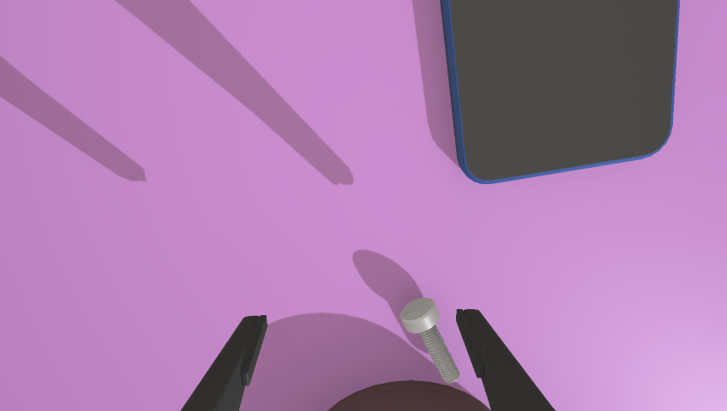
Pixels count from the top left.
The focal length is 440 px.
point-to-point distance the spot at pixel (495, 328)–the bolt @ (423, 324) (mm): 39
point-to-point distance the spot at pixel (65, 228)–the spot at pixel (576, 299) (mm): 211
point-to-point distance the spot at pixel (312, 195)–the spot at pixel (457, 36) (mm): 77
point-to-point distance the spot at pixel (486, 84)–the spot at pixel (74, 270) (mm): 178
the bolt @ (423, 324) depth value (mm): 171
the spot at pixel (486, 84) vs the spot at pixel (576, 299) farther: spot at pixel (576, 299)
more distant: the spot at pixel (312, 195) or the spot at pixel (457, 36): spot at pixel (312, 195)
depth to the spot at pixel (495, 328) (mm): 189
